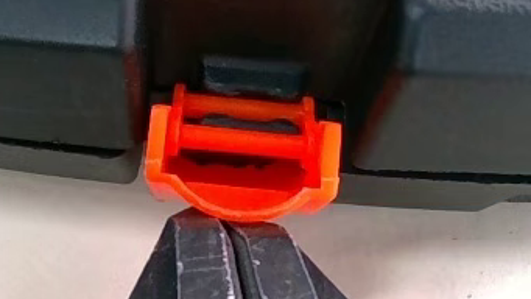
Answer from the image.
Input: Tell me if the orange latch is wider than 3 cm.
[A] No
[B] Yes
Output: A
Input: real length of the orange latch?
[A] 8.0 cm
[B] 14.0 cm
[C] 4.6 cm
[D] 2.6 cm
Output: D
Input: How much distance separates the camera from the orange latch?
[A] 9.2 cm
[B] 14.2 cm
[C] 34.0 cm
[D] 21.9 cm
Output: A
